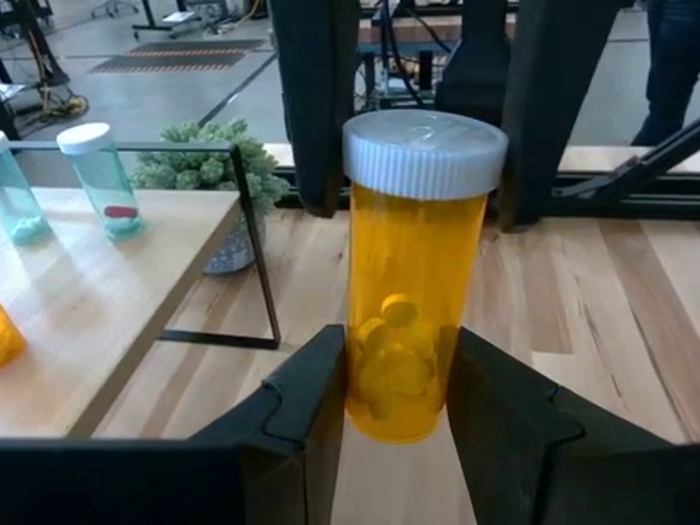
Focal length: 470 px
[request] Can you see whether the point at (419, 376) or the point at (248, 207) is farther from the camera?
[reply] point at (248, 207)
[request] Find the distance between the yellow-orange medicine bottle at (416, 292) and the point at (18, 88). I need it in centimeters. Number only.
[reply] 446.2
[request] How much distance separates the camera from the yellow-orange medicine bottle at (416, 292)? I need it in centimeters. Number only.
[reply] 8.2
[request] Work out how far the point at (446, 150) is from the camera's viewpoint. I need it in centimeters. Number only.
[reply] 7.1
